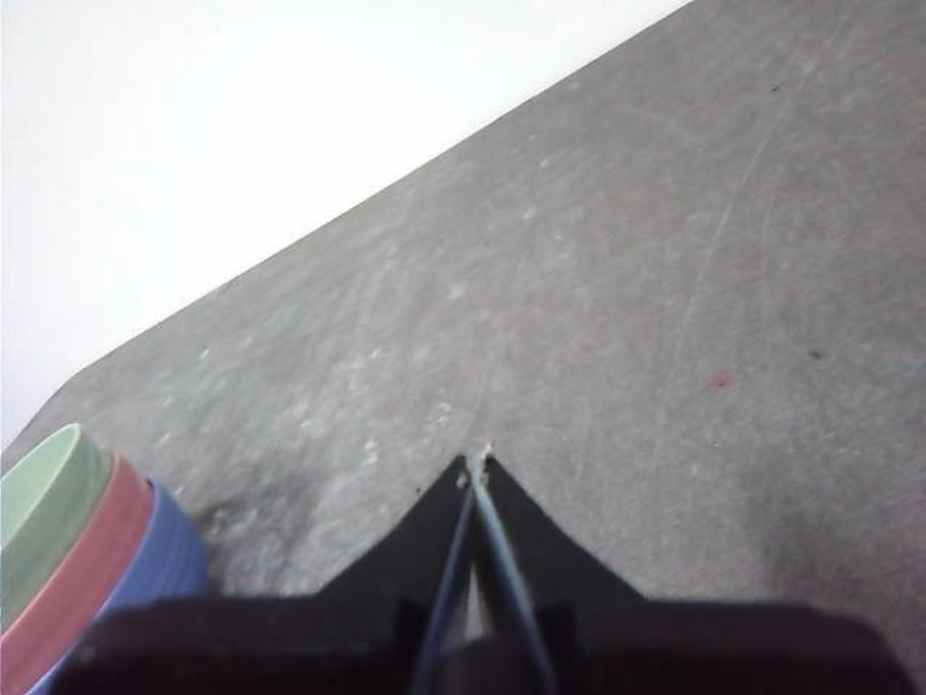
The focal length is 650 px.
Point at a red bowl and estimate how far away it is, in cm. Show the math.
Position in the image: (62, 608)
Edge pixels: (55, 570), (103, 600)
Apparent size = √((103 − 55)² + (600 − 570)²) = 57 px
Real size ≈ 2.5 cm
Distance from the camera = focal length × real size ÷ apparent size = 650 × 2.5 ÷ 57 = 28.5 cm
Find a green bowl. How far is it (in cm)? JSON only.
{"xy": [49, 493], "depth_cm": 28.1}
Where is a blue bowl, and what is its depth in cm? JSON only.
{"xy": [165, 568], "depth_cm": 32.0}
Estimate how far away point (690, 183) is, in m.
0.412
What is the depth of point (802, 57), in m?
0.451
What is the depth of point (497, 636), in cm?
9.9
